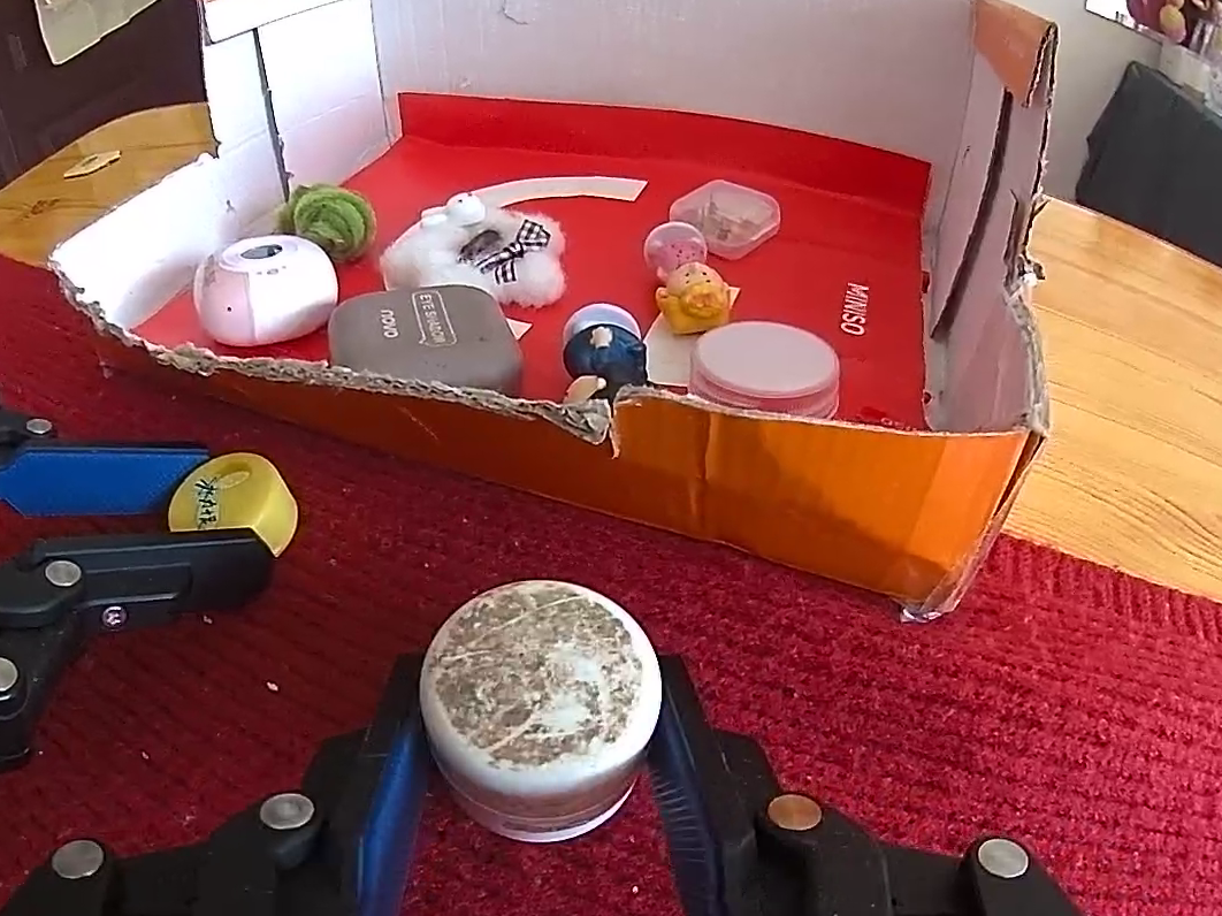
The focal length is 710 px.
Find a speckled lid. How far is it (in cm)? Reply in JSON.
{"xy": [542, 699], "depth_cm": 9.4}
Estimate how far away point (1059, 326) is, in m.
0.22
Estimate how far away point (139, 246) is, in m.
0.22
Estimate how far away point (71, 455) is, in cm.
13.7
